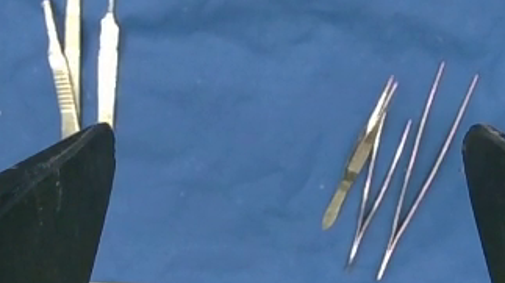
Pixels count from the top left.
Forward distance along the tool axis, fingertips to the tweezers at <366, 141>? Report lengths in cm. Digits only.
11.6

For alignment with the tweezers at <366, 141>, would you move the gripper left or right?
right

